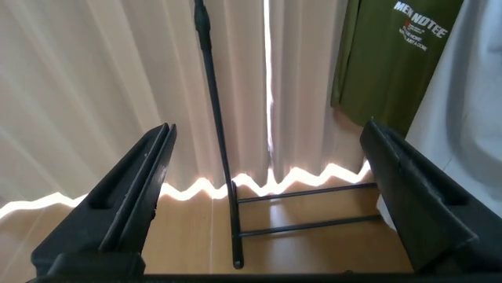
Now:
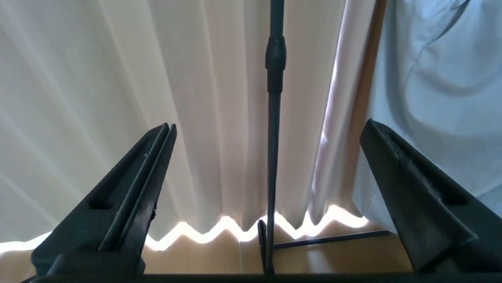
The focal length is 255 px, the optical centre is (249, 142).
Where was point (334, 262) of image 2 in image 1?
[292, 214]
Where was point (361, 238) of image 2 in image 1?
[318, 193]
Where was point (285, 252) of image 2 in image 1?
[250, 206]
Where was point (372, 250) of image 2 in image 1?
[326, 203]
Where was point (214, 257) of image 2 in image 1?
[190, 210]
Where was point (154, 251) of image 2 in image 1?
hidden
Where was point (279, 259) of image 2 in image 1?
[246, 212]
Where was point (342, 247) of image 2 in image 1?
[301, 201]
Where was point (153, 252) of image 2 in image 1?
hidden
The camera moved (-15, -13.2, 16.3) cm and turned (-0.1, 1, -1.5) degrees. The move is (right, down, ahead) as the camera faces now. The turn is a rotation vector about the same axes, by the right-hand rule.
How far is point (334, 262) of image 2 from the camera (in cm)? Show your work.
Match in image 1: (292, 214)
Lens distortion: small
Corrected for the turn = (292, 214) rotated by (0.1, -1, 1.5) degrees = (286, 214)
Parallax in x = 286 - 334 = -48 px
Pixels from centre = 286 - 249 = 37 px
Depth = (focal length × move right - pixels from centre × move ahead) / parallax = (255 × (-15) - 37 × 16.3) / (-48) = (-3825 - 603.1) / (-48) = -4428.1 / (-48) = 92.3 cm
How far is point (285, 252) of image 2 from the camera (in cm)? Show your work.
Match in image 1: (250, 206)
Lens distortion: small
Corrected for the turn = (250, 206) rotated by (0.1, -1, 1.5) degrees = (244, 205)
Parallax in y = 205 - 252 = -47 px
Pixels from centre = 205 - 142 = 63 px
Depth = (focal length × move down - pixels from centre × move ahead) / parallax = (255 × (-13.2) - 63 × 16.3) / (-47) = (-3366 - 1026.9) / (-47) = -4392.9 / (-47) = 93.5 cm
